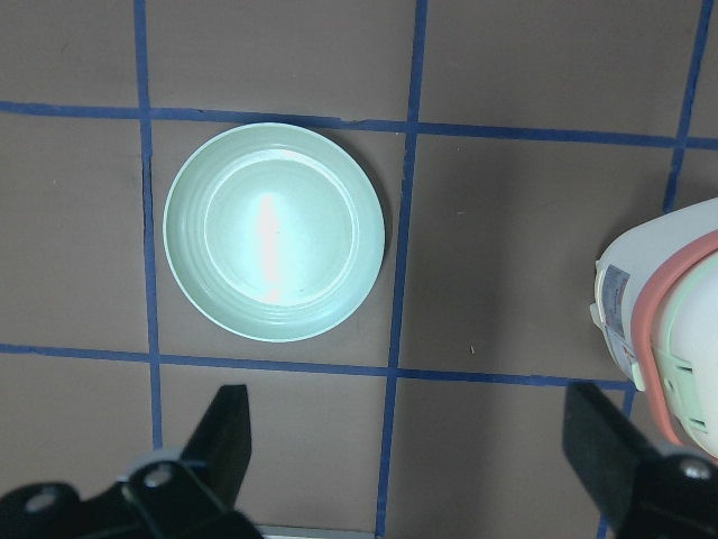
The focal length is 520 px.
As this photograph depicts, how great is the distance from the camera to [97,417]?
527 millimetres

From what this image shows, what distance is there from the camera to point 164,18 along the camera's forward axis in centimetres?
46.1

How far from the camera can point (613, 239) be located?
48.4 centimetres

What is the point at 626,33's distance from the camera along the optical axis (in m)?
0.454

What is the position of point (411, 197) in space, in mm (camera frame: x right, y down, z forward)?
(44, -66, 483)

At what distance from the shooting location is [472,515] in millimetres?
536

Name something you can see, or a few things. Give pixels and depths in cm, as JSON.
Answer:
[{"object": "cooker", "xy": [662, 338], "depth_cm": 32.4}]

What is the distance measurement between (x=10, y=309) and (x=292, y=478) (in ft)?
1.073

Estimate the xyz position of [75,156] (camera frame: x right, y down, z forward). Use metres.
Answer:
(-0.269, -0.104, 0.483)

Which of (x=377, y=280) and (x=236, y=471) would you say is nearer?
(x=236, y=471)

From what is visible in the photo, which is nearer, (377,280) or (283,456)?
(377,280)

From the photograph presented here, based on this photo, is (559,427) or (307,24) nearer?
(307,24)

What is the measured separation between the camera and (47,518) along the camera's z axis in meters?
0.091

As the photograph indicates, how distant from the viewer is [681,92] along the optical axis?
46.1 cm

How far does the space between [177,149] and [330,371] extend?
0.837ft

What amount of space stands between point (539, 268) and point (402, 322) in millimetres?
139

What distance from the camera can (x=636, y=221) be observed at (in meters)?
0.481

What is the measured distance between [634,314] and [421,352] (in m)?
0.212
